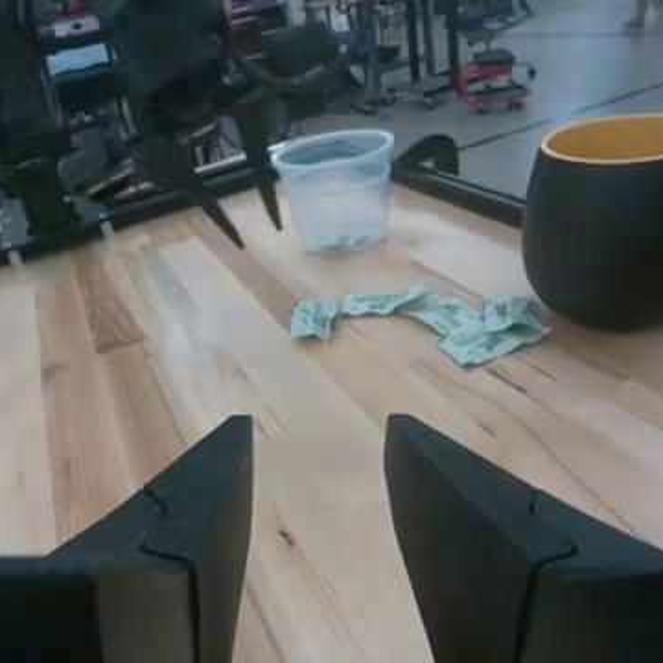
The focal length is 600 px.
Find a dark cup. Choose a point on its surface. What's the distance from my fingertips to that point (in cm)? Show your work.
Where the fingertips would meet: pixel (321, 436), depth ≈ 10.9 cm
Dark cup: pixel (627, 214), depth ≈ 30.3 cm
Ahead = object depth - fingertip depth = 30.3 - 10.9 = 19.4 cm
Right of the fingertips ≈ 17.5 cm
Down from the fingertips ≈ -8.0 cm
Distance = √(ahead² + right² + down²) = √(19.4² + 17.5² + (-8.0)²) = 27.3 cm
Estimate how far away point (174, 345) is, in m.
0.451
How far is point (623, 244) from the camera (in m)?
0.310
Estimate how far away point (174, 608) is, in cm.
5.1
